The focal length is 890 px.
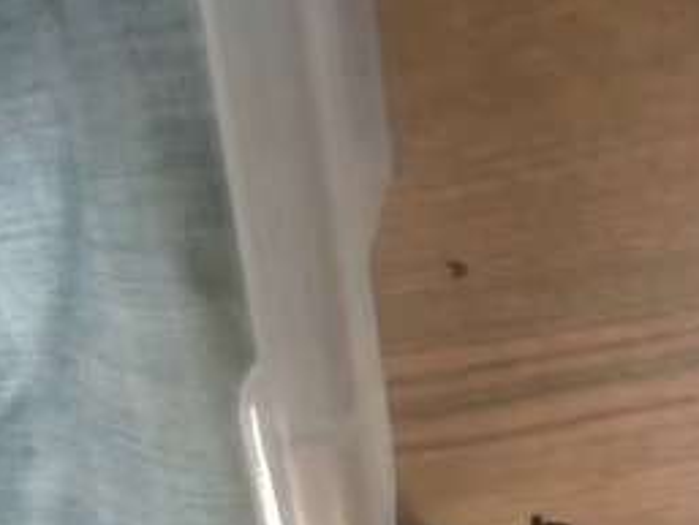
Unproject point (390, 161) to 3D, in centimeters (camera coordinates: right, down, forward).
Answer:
(1.1, -2.4, 21.5)

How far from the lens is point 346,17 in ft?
0.665

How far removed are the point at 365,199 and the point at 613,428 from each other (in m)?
0.087

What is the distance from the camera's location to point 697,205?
20.3 centimetres

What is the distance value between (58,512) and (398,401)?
3.67 inches

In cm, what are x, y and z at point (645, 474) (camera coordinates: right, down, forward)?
(7.8, 5.6, 22.4)

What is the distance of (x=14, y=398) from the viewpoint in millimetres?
235

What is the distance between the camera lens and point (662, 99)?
0.198 m

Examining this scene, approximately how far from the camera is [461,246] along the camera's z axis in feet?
0.713

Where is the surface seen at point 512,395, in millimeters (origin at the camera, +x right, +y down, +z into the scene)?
(43, 34, 225)

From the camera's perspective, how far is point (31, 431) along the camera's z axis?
237 millimetres

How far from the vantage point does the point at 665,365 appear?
0.705 feet

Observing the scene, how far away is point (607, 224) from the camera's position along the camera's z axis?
0.208 metres

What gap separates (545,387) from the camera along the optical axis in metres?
0.223

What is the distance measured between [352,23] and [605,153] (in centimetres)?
6.6

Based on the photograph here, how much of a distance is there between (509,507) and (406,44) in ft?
0.406

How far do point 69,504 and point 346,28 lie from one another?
0.141 meters
